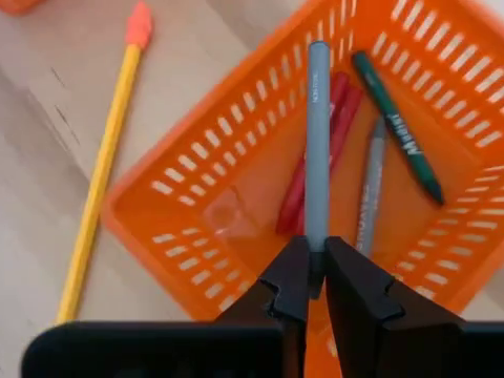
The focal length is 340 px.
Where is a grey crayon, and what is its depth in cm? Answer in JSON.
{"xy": [318, 142], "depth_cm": 11.3}
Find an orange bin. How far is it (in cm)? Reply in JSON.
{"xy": [500, 138], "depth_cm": 16.1}
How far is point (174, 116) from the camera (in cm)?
18.4
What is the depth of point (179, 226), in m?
0.151
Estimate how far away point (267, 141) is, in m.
0.176
